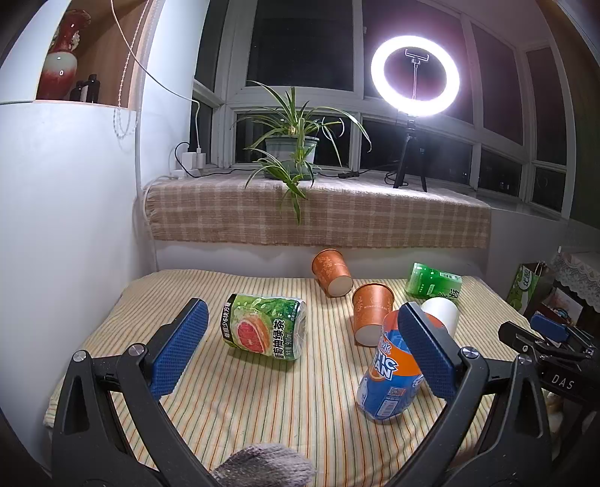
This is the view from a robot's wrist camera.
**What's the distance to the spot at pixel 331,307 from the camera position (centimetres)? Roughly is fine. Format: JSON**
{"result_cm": 40}

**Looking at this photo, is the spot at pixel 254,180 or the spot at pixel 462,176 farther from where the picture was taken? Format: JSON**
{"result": "spot at pixel 462,176"}

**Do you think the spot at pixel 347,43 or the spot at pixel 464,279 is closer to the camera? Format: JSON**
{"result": "spot at pixel 464,279"}

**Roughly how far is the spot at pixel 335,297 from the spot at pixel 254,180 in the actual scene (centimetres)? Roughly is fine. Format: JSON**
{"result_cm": 32}

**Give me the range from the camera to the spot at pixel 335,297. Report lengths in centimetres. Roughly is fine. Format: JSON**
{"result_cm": 43}

